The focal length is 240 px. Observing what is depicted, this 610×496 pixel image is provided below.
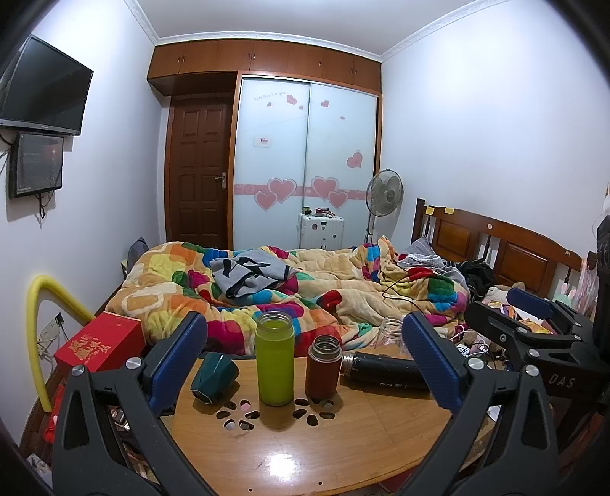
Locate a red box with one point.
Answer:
(99, 342)

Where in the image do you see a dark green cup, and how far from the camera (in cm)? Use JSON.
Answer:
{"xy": [214, 377], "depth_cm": 33.3}

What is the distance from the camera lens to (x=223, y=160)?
2525mm

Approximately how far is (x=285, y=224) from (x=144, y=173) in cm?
165.1

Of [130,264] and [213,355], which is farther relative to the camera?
[130,264]

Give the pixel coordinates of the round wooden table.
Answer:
(305, 450)

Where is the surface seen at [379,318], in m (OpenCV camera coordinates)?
(0.269, 0.260, 0.788)

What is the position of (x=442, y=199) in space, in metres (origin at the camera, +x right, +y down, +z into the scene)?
(1.010, -0.343, 1.489)

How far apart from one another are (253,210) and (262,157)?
1.719ft

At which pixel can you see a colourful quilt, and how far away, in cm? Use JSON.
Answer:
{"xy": [305, 290], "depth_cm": 92.7}

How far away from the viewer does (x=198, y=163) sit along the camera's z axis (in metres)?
2.458

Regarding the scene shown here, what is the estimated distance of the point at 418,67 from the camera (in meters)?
1.460

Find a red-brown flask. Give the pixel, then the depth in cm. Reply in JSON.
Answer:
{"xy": [323, 366], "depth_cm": 34.1}

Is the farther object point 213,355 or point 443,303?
point 443,303

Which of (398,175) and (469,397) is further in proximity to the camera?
(398,175)

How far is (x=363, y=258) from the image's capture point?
3.970 ft

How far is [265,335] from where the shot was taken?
1.030 ft

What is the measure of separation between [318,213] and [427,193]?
93.2 centimetres

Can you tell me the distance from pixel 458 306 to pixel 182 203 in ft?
9.381

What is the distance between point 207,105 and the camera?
2270mm

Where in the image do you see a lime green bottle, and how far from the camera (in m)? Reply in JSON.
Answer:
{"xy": [275, 363], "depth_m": 0.321}

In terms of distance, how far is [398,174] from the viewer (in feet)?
6.210

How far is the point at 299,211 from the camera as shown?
232.3 cm
